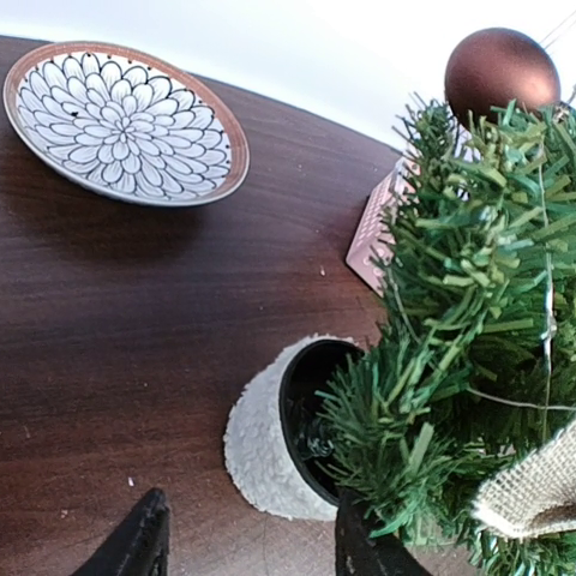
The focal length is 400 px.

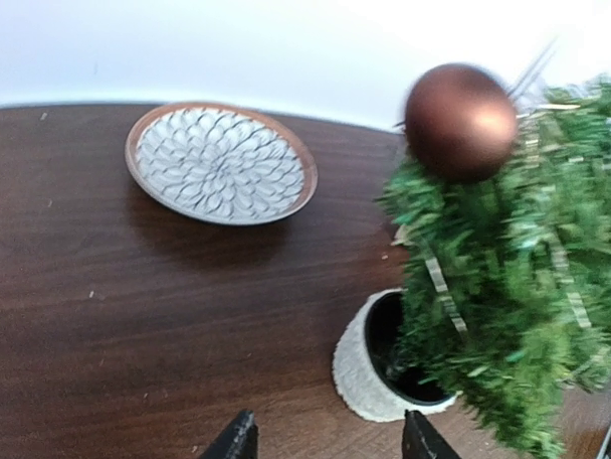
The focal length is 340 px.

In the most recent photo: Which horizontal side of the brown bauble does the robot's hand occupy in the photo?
Left
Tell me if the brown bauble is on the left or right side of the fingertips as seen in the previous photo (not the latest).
Right
